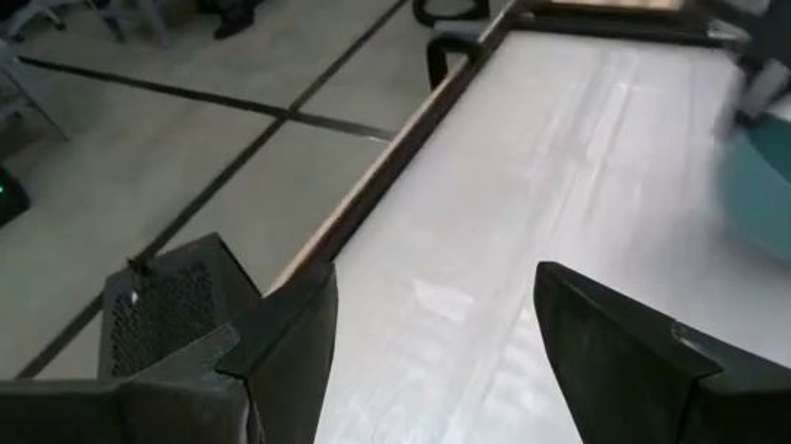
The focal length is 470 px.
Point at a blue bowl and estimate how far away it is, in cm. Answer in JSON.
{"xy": [761, 191], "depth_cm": 35.4}
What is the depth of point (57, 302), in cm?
167.7
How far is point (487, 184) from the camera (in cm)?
55.3
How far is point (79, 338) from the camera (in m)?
1.539
